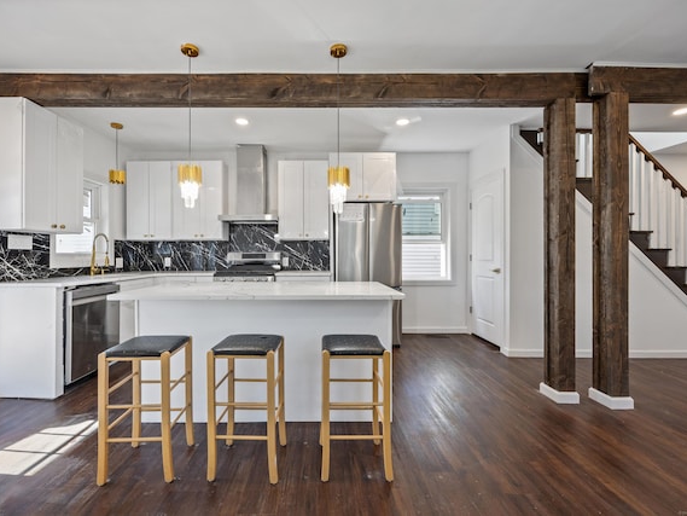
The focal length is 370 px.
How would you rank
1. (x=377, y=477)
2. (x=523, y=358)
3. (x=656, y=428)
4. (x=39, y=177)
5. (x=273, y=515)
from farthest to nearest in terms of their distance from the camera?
(x=523, y=358)
(x=39, y=177)
(x=656, y=428)
(x=377, y=477)
(x=273, y=515)

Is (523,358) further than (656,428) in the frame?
Yes

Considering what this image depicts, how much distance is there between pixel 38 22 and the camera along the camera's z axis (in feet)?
7.67

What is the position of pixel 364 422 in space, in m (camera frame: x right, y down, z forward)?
(0.14, 1.14, 2.61)

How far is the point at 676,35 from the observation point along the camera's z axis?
103 inches

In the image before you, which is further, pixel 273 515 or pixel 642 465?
pixel 642 465

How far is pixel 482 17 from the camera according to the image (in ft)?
7.73

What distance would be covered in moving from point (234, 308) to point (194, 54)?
1.85 m

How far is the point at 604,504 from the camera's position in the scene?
1776 mm

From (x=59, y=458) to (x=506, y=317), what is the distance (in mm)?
4163

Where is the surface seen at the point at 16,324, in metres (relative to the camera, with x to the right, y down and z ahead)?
(-2.61, 0.53, 2.92)

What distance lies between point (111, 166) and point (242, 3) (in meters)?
3.31

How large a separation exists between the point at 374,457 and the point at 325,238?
3118 millimetres

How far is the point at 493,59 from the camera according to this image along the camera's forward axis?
2.87m

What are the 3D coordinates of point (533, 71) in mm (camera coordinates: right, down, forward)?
(1513, -1488, 3035)

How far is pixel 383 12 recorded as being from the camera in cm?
230

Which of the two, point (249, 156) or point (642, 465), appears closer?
point (642, 465)

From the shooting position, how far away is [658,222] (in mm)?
4385

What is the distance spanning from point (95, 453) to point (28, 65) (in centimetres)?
292

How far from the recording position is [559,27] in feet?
8.16

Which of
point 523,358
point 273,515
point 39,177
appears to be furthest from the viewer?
point 523,358

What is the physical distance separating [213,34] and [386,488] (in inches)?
115

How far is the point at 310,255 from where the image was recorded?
17.1ft
